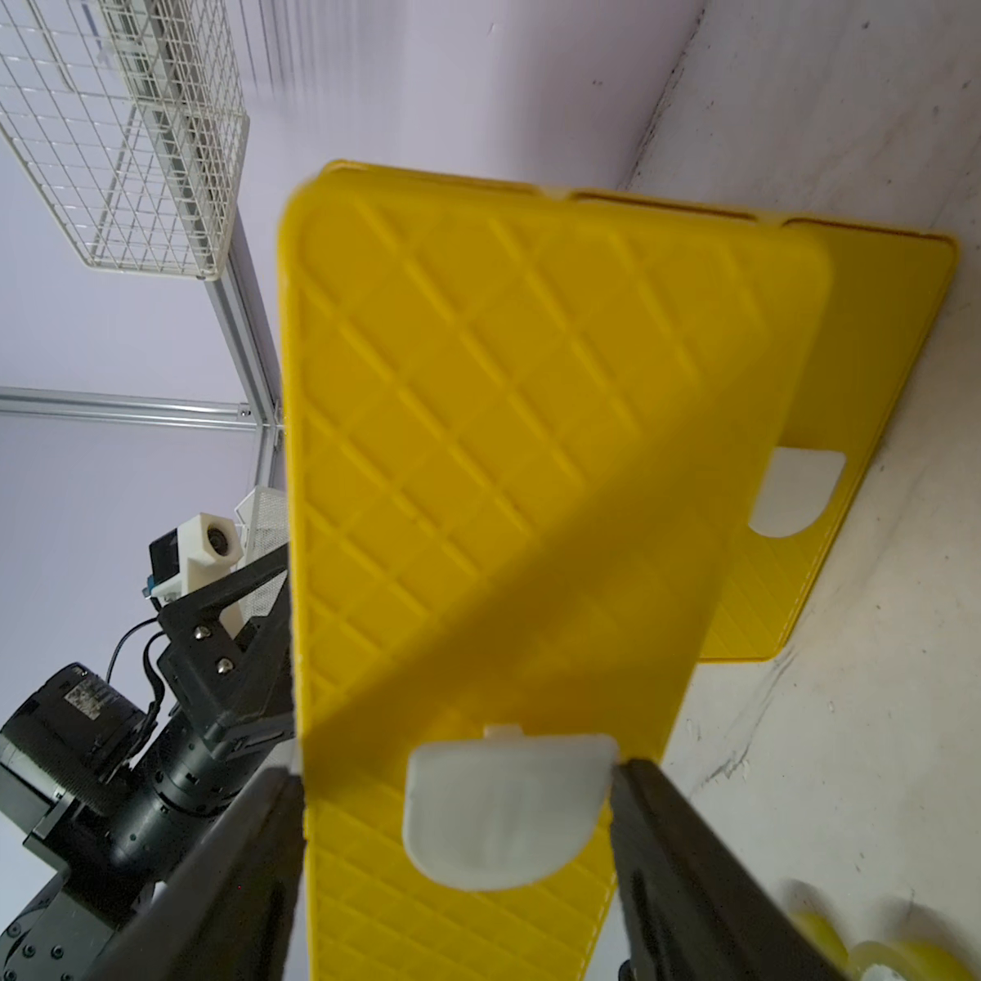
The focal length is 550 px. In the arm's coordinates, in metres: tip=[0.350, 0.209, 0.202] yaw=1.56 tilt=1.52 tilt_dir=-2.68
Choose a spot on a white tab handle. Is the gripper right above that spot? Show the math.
White tab handle: pixel (513, 813)
Going straight down, the gripper lands at: (454, 792)
Gap right in the image ~ 0.003 m
Gap up in the image ~ -0.003 m
Image right, in the arm's axes = (cos(yaw), sin(yaw)) = (cos(1.56), sin(1.56)) = (0.011, 1.000)
Image up, in the arm's axes = (-sin(yaw), cos(yaw)) = (-1.000, 0.011)
Move = gap right * image right + gap up * image up = 0.003 * (0.011, 1.000) + (-0.003) * (-1.000, 0.011) = (0.003, 0.003) m
Goal = tip + move = (0.350, 0.209) + (0.003, 0.003) = (0.353, 0.212) m
Distance to move = sqrt(0.003**2 + 0.003**2) = 0.004 m
Lined up (within 0.02 m)? 0.004 < 0.02, so yes
